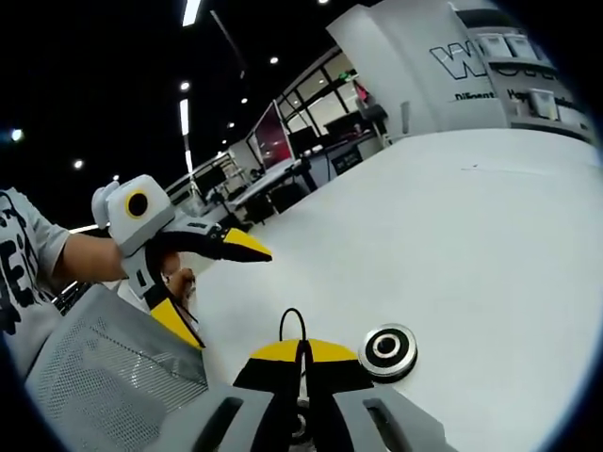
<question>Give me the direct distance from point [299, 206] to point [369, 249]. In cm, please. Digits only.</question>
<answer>36.2</answer>
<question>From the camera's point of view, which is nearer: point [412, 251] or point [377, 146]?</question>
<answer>point [412, 251]</answer>
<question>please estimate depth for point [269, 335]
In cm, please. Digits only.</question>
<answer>20.5</answer>
